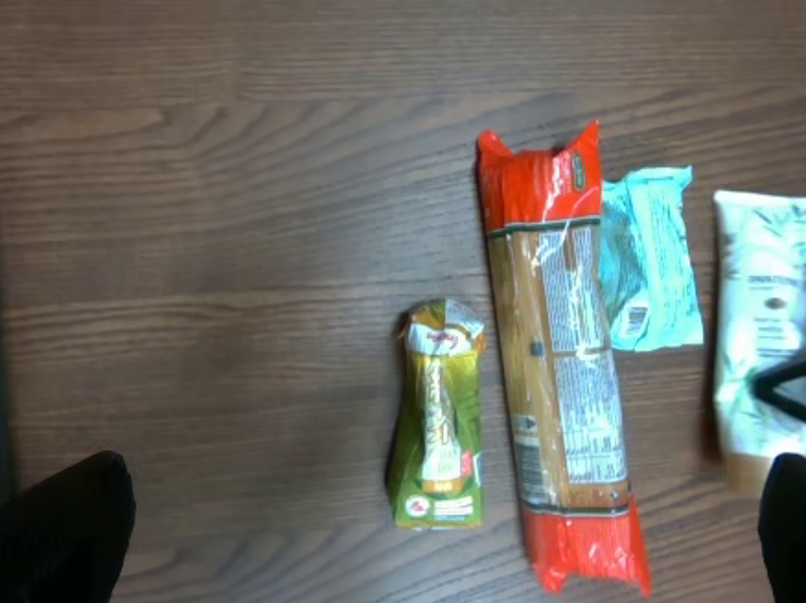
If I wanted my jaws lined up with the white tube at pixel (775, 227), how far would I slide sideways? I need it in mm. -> About 237 millimetres to the right.
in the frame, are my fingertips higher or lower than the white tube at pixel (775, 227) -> In the frame, the fingertips appear lower than the white tube at pixel (775, 227).
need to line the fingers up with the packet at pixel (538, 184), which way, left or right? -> Right, that's it.
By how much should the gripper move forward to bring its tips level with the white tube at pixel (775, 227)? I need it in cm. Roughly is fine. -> About 32 centimetres, forward only.
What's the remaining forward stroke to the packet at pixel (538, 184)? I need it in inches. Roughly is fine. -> About 11 inches, forward only.
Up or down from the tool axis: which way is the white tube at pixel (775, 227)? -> Go down.
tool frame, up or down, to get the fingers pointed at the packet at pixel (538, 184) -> It's down in the gripper's frame.
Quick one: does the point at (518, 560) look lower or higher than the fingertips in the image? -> In the image, the point at (518, 560) appears lower than the fingertips.
